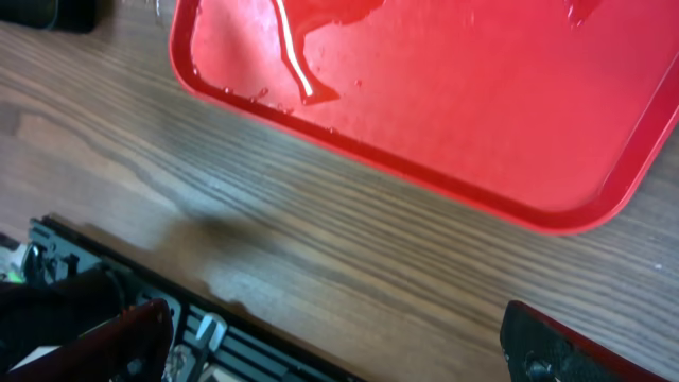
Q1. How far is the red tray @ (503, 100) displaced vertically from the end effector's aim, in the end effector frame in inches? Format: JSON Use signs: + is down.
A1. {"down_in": -0.9}

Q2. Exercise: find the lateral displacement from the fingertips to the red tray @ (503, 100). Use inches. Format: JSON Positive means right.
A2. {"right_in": 5.1}

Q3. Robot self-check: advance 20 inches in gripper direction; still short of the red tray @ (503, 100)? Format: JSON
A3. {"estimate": false}

